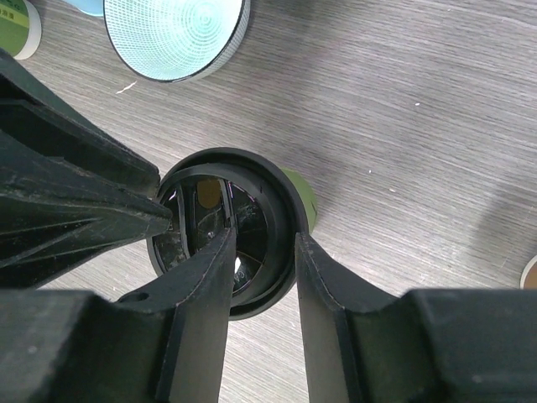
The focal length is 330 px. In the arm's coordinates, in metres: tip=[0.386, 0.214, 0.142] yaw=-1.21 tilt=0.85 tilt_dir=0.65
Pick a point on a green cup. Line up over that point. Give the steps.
Green cup: at (19, 17)
Where the gripper would land: (263, 240)
Offset right in the image ~ -0.279 m
Offset up in the image ~ 0.179 m
Image right, in the arm's axes = (cos(yaw), sin(yaw)) = (cos(-1.21), sin(-1.21)) = (0.353, -0.936)
Image up, in the arm's axes = (-sin(yaw), cos(yaw)) = (0.936, 0.353)
Move = offset right * image right + offset up * image up = -0.279 * (0.353, -0.936) + 0.179 * (0.936, 0.353) = (0.069, 0.324) m
Target = tip + move = (0.386, 0.214) + (0.069, 0.324) = (0.455, 0.538) m
Length of the move = sqrt(0.069**2 + 0.324**2) = 0.331 m
Lined up before moving (within 0.02 m)? 0.331 >= 0.02, so no
